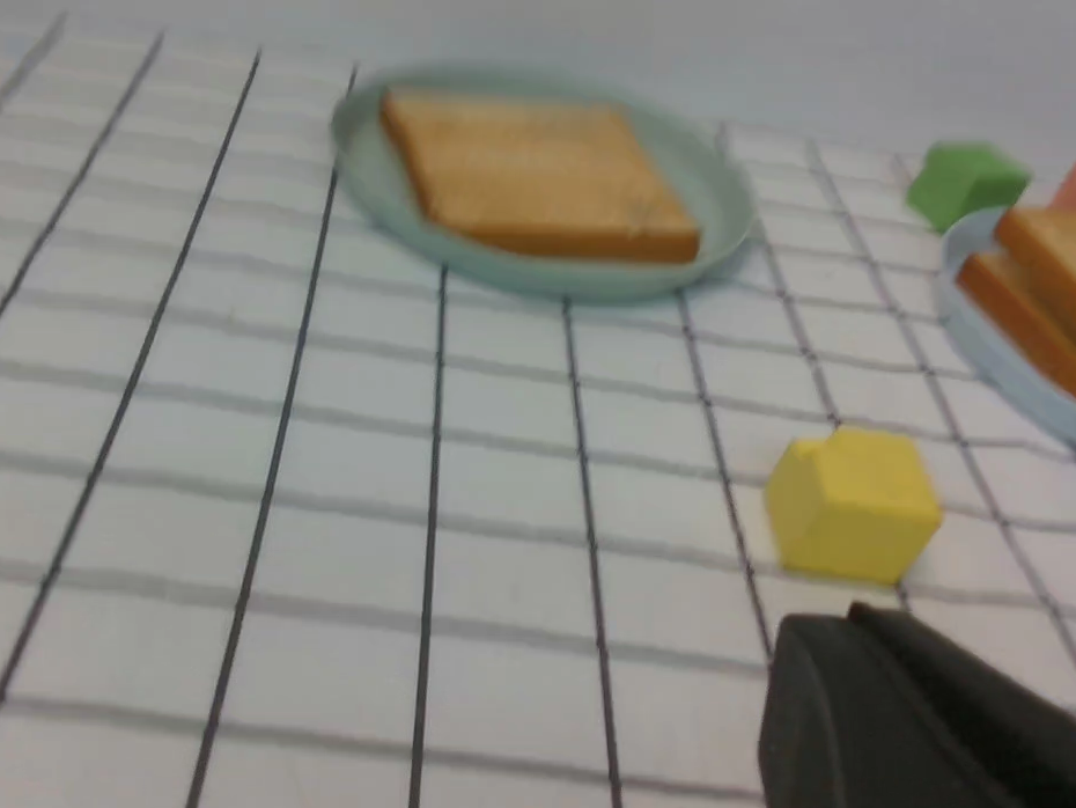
### If the yellow cube at (850, 496) were slid to the toast slice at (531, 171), which way would it move in the image, down or up?
up

### in this photo, which way does the toast slice have to slide to end up at the yellow cube at (850, 496): right or left?
right

### Using the yellow cube at (850, 496) as the baseline, is the toast slice closer to the camera or farther from it?
farther

### Does the yellow cube at (850, 496) span less than 96mm in width? Return a boolean.
true

